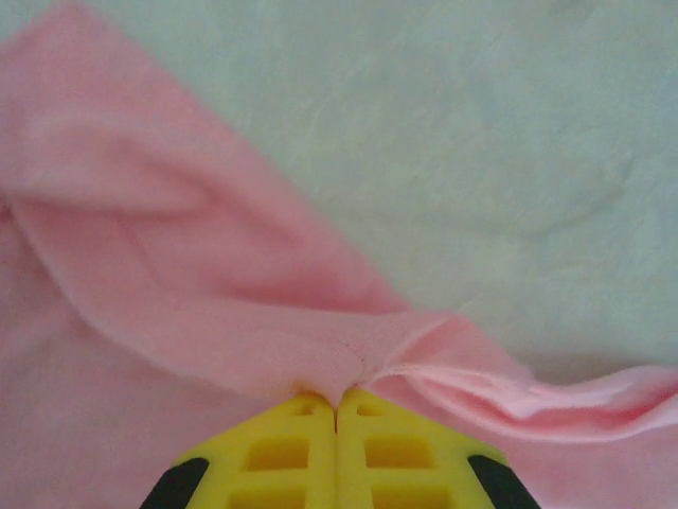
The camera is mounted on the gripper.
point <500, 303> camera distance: 6 inches
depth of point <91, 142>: 5 inches
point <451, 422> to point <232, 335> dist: 3 inches
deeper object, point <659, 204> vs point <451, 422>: point <659, 204>
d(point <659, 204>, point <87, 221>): 8 inches
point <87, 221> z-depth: 5 inches
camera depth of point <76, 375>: 5 inches
